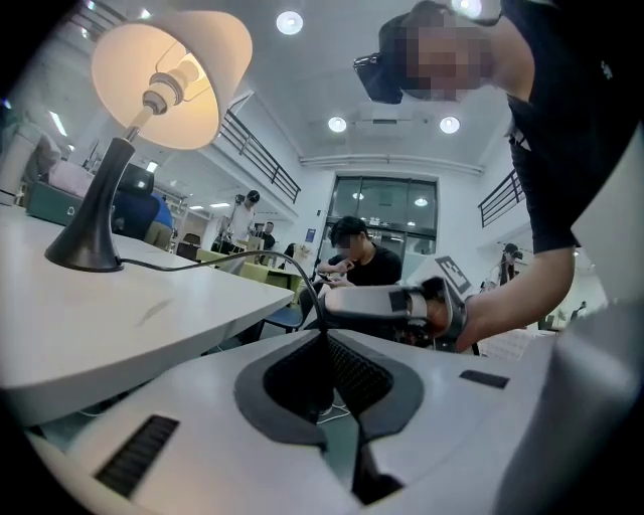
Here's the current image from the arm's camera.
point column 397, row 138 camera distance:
361.7 centimetres.
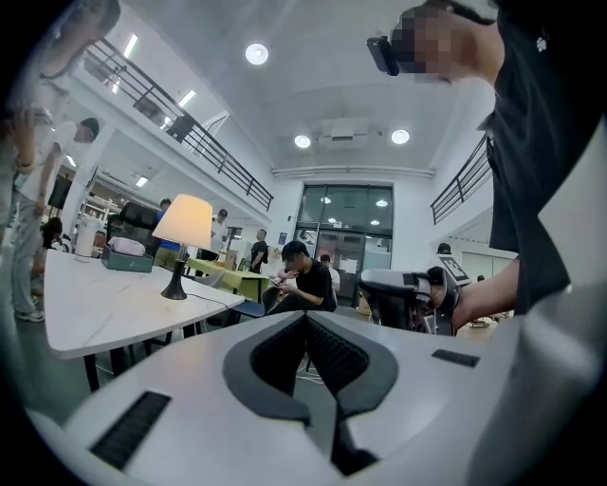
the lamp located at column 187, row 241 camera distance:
37.1 centimetres.
